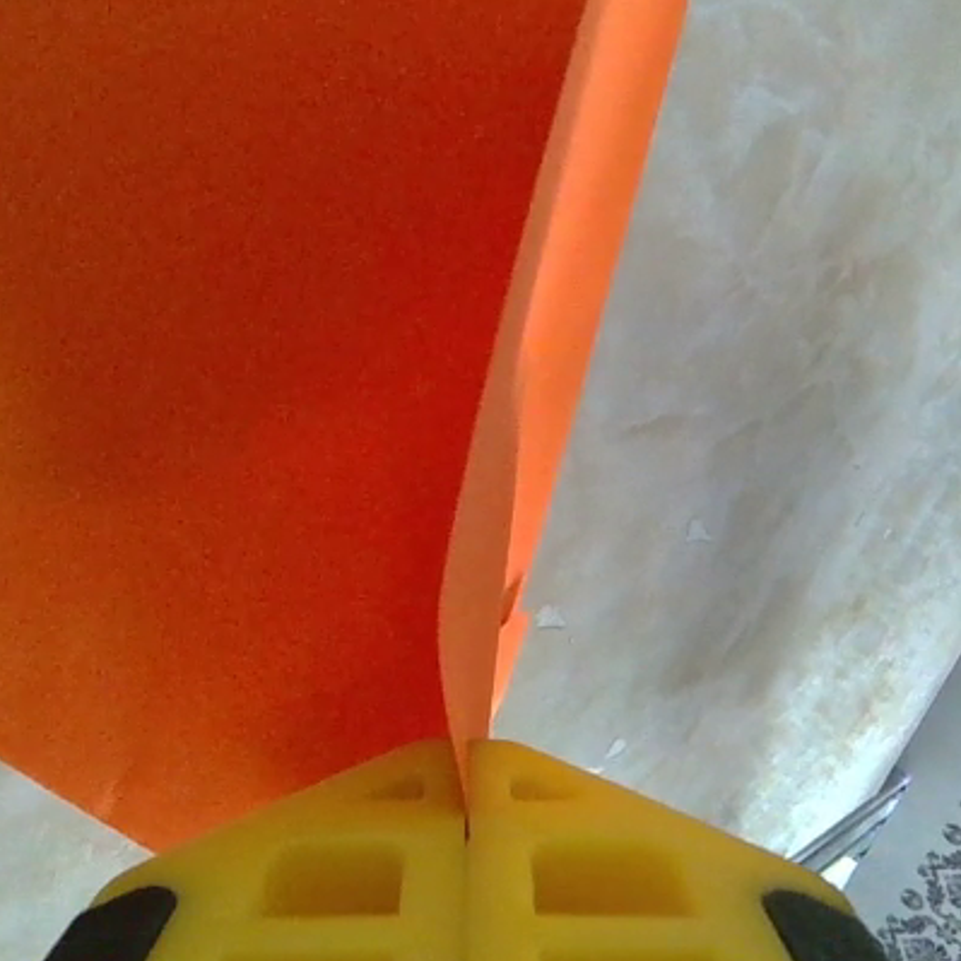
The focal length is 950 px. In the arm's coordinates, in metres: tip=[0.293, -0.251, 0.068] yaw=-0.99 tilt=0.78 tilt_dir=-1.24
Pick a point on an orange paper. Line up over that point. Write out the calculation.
Orange paper: at (268, 78)
Spot straight below the gripper: (188, 527)
Error right in the picture ~ 0.013 m
Error up in the picture ~ 0.058 m
Picture right, in the arm's axes = (cos(yaw), sin(yaw)) = (cos(-0.99), sin(-0.99)) = (0.549, -0.836)
Picture up, in the arm's axes = (-sin(yaw), cos(yaw)) = (0.836, 0.549)
Move = error right * picture right + error up * picture up = 0.013 * (0.549, -0.836) + 0.058 * (0.836, 0.549) = (0.056, 0.021) m
Goal = tip + move = (0.293, -0.251) + (0.056, 0.021) = (0.349, -0.230) m
Length of the move = sqrt(0.056**2 + 0.021**2) = 0.060 m
Lined up to begin with (within 0.02 m)? 0.060 >= 0.02, so no
